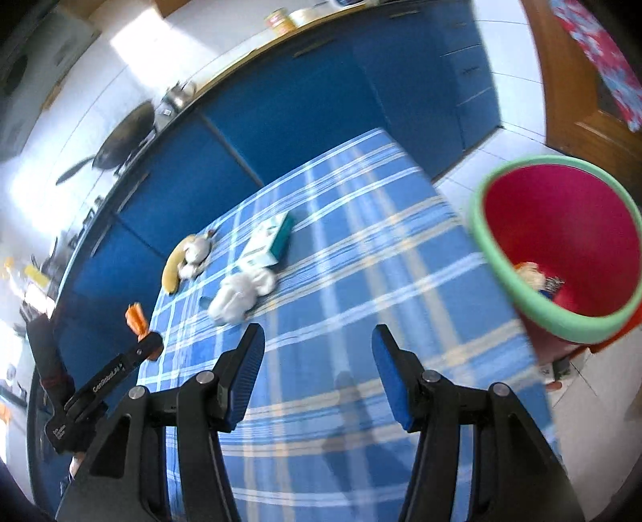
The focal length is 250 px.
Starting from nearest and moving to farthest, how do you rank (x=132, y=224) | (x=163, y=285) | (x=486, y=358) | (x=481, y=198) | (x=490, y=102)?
(x=486, y=358)
(x=481, y=198)
(x=163, y=285)
(x=132, y=224)
(x=490, y=102)

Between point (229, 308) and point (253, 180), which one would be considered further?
point (253, 180)

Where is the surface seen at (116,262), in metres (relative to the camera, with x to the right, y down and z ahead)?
(-0.656, -0.011, 0.595)

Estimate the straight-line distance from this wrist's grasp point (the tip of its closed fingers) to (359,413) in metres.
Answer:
0.083

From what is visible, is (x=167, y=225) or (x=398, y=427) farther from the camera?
(x=167, y=225)

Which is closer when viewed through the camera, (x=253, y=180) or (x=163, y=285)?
(x=163, y=285)

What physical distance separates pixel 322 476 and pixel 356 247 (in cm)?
21.7

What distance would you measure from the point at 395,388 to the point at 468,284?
13.3 centimetres

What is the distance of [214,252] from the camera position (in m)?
0.417

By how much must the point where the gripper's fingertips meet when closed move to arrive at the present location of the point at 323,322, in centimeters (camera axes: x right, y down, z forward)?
(0.2, 1.5, 9.2)

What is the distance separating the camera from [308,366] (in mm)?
203

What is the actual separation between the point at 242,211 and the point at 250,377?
0.400 meters

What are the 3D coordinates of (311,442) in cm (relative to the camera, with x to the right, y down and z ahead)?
(-0.6, 14.0, 15.9)

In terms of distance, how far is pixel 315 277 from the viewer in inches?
10.16

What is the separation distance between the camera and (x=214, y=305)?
25.2cm

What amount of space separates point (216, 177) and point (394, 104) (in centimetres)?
62.2

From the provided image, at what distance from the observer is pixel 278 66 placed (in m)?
0.493

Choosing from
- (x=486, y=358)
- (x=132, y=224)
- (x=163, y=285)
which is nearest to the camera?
(x=486, y=358)

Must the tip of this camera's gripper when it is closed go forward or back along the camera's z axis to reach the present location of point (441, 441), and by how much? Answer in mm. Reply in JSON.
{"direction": "back", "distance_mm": 82}

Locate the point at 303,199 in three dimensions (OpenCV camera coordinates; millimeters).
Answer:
(-24, -97, 353)

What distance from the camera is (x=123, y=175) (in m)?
0.476

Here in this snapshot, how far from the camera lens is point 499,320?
14.1cm

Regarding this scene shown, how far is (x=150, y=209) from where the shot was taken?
57.3 centimetres

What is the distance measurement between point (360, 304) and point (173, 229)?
65.2 centimetres

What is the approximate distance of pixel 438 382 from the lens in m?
0.071

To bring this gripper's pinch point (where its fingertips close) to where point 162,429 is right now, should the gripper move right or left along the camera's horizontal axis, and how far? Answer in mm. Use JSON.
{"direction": "left", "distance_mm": 57}

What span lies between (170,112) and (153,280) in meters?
0.695
